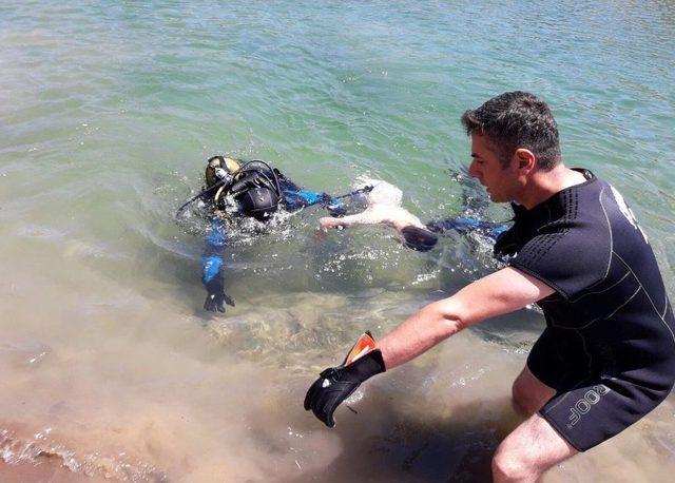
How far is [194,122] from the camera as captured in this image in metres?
6.92

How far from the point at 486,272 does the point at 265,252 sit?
6.18 ft

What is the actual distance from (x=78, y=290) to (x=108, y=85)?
192 inches

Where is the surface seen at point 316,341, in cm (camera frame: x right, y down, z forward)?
(-14, 66, 358)

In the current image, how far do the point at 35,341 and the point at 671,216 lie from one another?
19.0 feet

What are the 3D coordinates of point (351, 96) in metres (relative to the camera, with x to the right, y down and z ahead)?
(0.21, -2.17, 8.11)

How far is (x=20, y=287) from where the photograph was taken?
3756 mm

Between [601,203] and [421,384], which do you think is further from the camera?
[421,384]

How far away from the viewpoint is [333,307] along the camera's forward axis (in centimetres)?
399

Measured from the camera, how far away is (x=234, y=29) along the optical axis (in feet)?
35.8

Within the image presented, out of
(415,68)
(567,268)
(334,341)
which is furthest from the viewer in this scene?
(415,68)

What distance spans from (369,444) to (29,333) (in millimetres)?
2167

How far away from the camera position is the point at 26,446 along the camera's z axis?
248cm

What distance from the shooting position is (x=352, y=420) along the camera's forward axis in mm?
2867

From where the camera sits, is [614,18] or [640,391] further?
[614,18]

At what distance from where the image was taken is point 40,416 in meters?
2.67

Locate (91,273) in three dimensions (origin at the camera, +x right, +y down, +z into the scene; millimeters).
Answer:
(-1841, 240, 4047)

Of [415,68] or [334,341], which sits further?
[415,68]

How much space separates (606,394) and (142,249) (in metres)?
3.59

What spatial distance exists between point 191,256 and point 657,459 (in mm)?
3467

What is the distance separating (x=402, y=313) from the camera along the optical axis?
394 centimetres

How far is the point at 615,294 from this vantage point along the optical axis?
2098 mm

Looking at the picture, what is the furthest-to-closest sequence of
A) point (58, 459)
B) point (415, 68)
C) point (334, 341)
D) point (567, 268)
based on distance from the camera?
1. point (415, 68)
2. point (334, 341)
3. point (58, 459)
4. point (567, 268)
